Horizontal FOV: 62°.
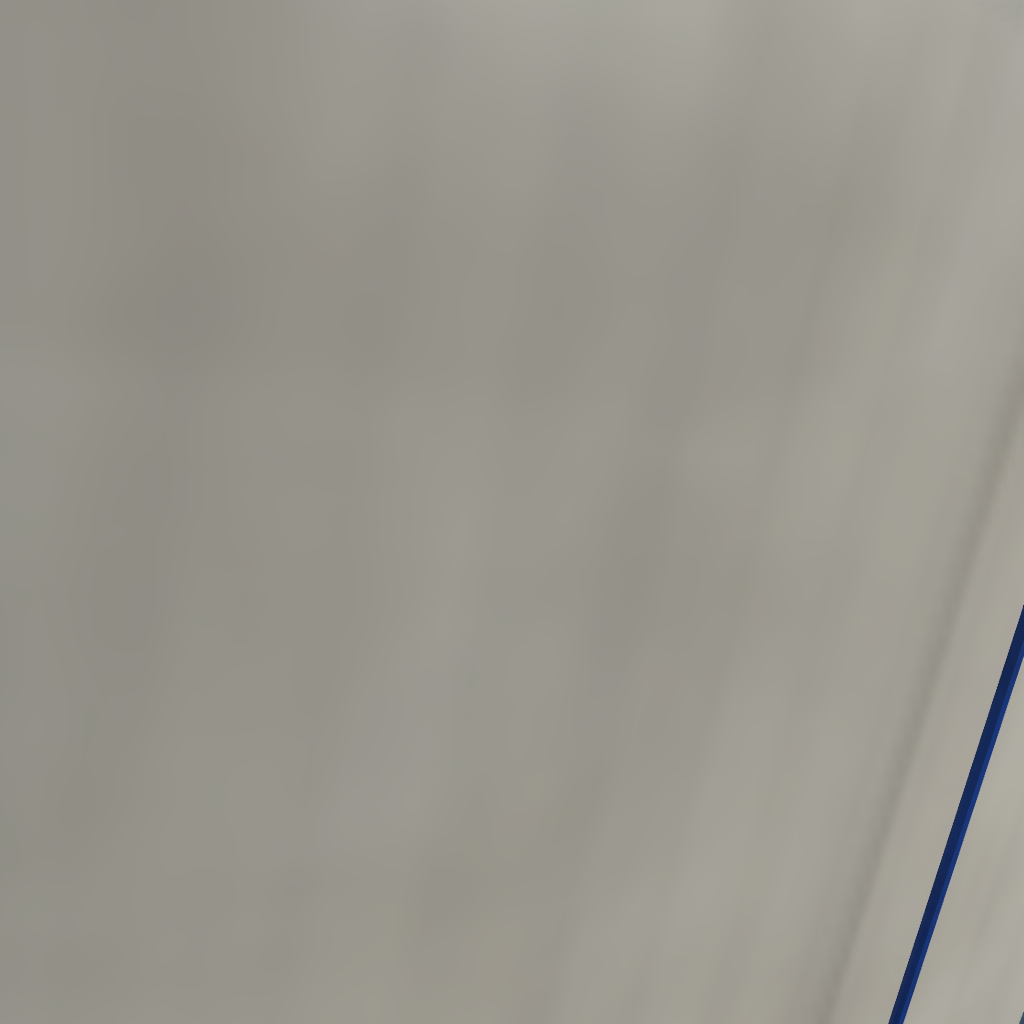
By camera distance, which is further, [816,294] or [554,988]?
[554,988]

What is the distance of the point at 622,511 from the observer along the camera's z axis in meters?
0.531

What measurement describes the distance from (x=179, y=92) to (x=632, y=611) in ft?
1.253

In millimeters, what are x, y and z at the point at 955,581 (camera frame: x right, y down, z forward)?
(379, 59, 731)

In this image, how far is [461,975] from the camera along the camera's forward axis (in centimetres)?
57.7

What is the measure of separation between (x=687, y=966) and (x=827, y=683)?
0.259 m

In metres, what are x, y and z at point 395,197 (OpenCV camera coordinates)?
(-0.056, -0.150, 0.409)

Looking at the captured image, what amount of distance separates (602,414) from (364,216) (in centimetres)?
17.8

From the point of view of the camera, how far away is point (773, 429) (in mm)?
575

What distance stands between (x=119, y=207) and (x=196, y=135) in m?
0.045

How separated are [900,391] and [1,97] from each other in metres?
0.570

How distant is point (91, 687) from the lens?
15.93 inches

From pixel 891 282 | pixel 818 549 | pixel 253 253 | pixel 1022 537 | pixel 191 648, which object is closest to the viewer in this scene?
pixel 253 253

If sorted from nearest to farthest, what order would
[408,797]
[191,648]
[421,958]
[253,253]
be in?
[253,253], [191,648], [408,797], [421,958]

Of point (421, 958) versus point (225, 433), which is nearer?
point (225, 433)

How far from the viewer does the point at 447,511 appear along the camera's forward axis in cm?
47.1

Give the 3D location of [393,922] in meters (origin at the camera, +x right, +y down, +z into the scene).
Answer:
(-0.074, 0.257, 0.535)

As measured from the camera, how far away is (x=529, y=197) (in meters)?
0.443

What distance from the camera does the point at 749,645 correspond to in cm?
62.5

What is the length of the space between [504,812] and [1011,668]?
449 mm

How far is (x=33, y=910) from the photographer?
42.1 centimetres

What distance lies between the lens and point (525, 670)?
1.737 feet
